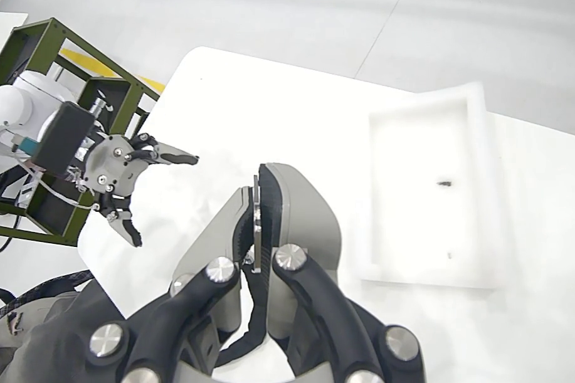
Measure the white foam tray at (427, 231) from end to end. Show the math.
Real size ≈ 25.2 cm
Endpoints: (430, 284), (443, 89)
Size in pixels = √((443 − 430)² + (284 − 89)²) = 195 px
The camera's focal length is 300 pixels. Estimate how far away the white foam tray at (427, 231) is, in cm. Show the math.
Distance = focal length × real size / size in pixels = 300 × 25.2 / 195 = 38.8 cm
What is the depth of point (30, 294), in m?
0.913
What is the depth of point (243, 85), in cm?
62.2
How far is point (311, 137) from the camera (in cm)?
51.5
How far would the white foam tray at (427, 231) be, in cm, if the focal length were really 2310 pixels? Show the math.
Distance = focal length × real size / size in pixels = 2310 × 25.2 / 195 = 298.5 cm
